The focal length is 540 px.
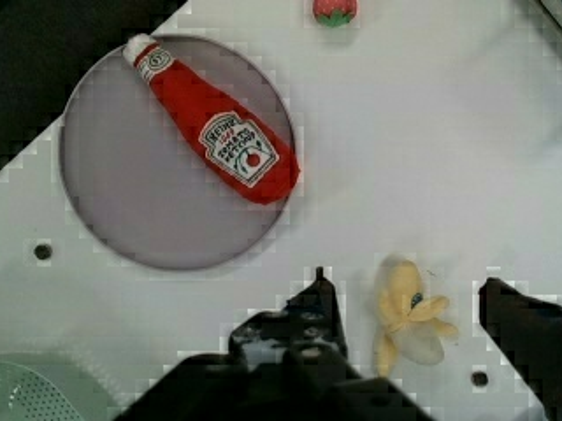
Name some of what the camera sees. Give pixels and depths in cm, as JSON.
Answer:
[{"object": "banana", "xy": [406, 320], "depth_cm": 57.1}]

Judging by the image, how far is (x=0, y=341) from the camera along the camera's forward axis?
22.99 inches

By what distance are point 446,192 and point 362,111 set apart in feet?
0.425

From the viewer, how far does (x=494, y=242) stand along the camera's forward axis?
0.592 m

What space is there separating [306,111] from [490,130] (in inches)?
8.12

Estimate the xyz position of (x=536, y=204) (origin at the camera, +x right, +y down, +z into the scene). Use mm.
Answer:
(284, -7, 592)

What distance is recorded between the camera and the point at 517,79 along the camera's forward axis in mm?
593

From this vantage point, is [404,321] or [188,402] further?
[404,321]

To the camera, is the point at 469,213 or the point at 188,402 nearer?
the point at 188,402

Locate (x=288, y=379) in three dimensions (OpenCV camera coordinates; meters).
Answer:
(0.002, 0.032, 0.103)

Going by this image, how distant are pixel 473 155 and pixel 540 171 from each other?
0.077 metres

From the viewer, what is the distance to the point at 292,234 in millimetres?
594

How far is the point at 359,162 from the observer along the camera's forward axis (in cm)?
59.6

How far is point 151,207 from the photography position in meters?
0.588

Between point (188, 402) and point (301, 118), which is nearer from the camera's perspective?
point (188, 402)

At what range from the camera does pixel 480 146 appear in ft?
1.946

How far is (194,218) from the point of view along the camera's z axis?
0.588m

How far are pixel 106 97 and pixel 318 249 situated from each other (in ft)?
0.922
